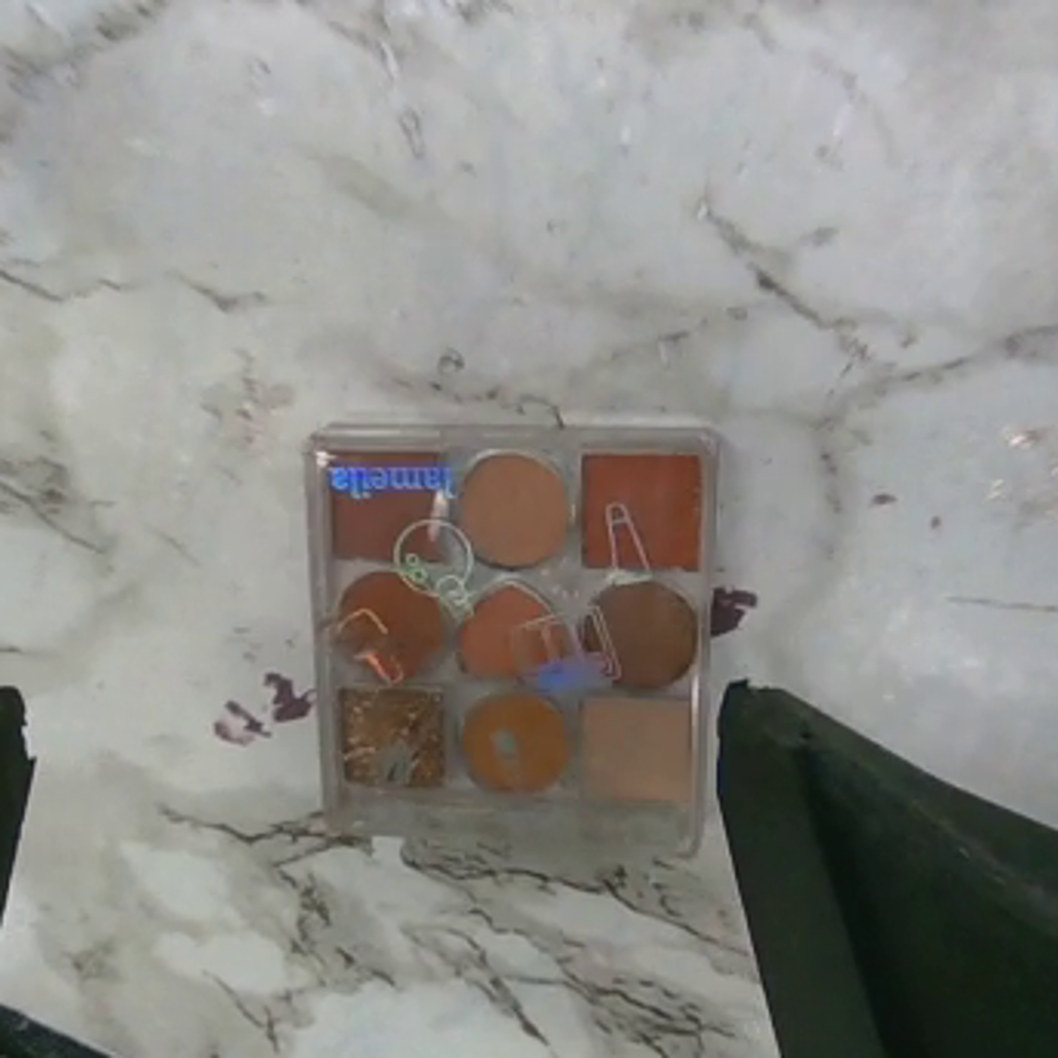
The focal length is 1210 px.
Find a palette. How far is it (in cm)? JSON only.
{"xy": [509, 570], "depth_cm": 19.5}
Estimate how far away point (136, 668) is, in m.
0.22
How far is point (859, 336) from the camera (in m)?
0.18
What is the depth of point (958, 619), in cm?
19.2
